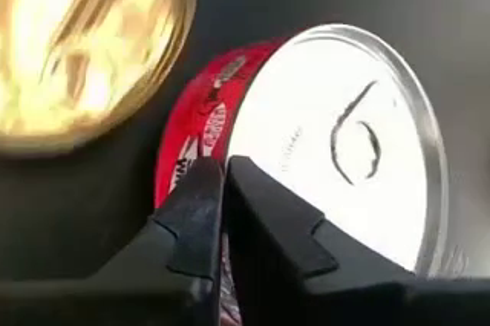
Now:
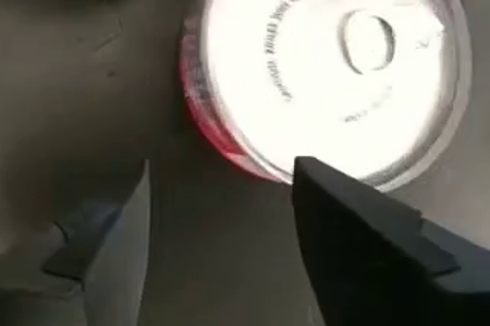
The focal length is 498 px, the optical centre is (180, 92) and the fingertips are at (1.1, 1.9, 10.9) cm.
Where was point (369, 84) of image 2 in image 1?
[365, 191]
